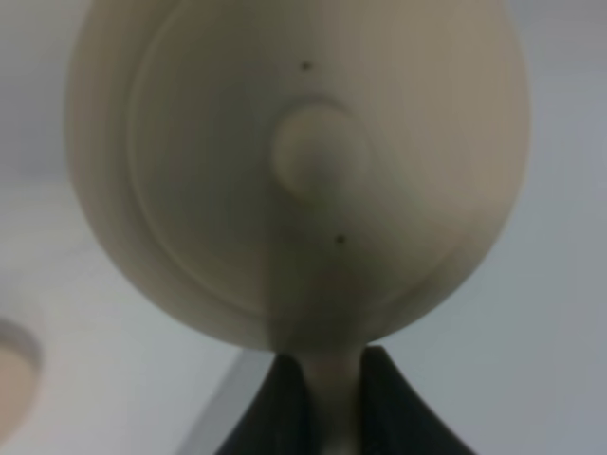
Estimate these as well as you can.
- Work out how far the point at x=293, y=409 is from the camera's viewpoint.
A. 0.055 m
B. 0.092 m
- B
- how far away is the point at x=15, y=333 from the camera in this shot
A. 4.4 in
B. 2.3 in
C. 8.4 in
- C
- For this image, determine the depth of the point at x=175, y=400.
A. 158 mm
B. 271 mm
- B
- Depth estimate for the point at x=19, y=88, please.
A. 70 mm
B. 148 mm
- B
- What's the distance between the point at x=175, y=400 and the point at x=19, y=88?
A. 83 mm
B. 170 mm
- B
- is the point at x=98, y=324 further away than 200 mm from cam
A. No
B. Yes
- B
